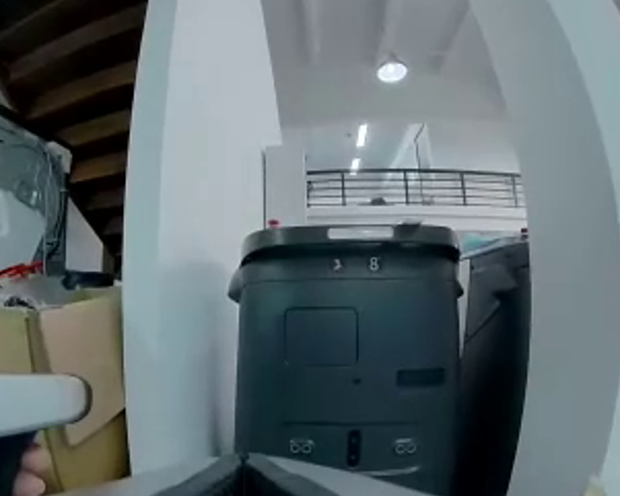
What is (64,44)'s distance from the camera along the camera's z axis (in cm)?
128.8

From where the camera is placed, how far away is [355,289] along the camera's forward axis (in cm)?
66.2

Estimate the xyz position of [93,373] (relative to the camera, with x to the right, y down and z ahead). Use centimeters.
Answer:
(-41.2, 23.5, 47.1)

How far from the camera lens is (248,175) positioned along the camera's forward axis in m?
1.55

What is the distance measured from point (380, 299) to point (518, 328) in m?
0.48

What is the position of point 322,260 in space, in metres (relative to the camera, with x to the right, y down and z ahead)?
(0.027, 0.026, 0.673)

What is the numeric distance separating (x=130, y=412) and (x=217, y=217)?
0.66 metres

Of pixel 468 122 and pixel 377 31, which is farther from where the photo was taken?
pixel 468 122

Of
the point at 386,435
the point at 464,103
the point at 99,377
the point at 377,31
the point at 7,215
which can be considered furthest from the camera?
the point at 464,103

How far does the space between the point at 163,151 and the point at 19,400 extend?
0.66 m

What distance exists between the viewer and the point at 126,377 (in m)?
0.56

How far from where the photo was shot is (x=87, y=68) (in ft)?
4.75

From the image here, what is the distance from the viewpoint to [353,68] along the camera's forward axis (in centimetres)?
536.3

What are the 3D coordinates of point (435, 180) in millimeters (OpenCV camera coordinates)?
(2333, -1280, 5803)

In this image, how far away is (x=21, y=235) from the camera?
37.62 inches

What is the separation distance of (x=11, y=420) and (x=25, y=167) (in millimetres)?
1508

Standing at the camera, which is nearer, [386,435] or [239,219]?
[386,435]

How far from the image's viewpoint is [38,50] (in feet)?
4.24

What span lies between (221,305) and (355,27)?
16.357 feet

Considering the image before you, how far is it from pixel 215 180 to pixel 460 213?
5470mm

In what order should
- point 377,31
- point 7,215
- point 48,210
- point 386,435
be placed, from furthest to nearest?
point 377,31 > point 48,210 > point 7,215 > point 386,435

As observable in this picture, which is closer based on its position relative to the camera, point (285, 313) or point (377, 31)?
point (285, 313)

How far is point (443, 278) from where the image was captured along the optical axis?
2.300 feet
